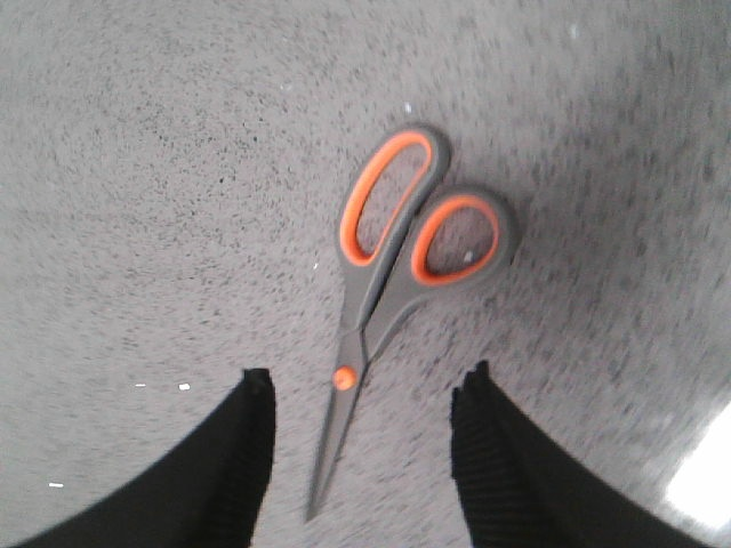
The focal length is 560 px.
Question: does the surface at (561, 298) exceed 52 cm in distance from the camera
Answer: nope

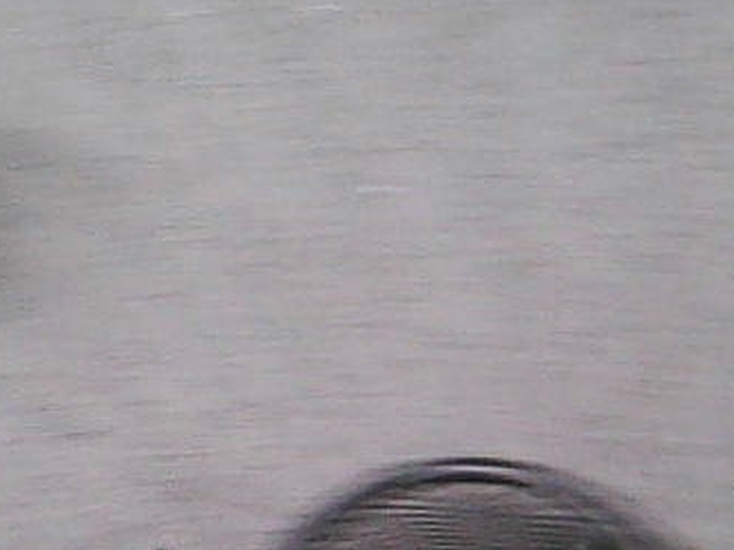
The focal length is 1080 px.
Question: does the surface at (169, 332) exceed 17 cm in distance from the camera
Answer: yep

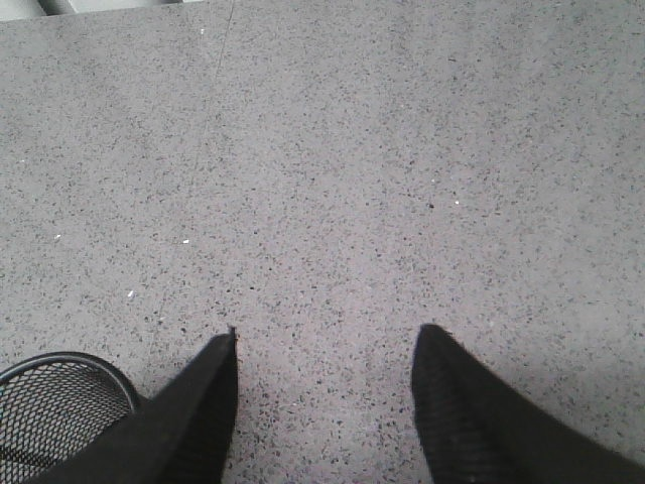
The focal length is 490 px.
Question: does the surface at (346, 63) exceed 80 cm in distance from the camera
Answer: nope

